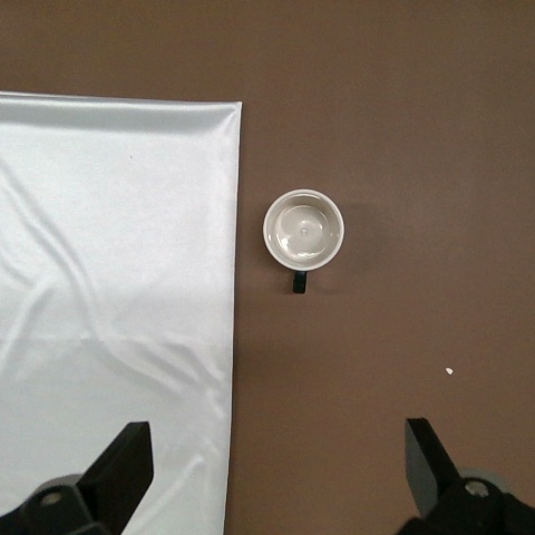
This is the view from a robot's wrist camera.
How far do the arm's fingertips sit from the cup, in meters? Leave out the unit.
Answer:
0.438
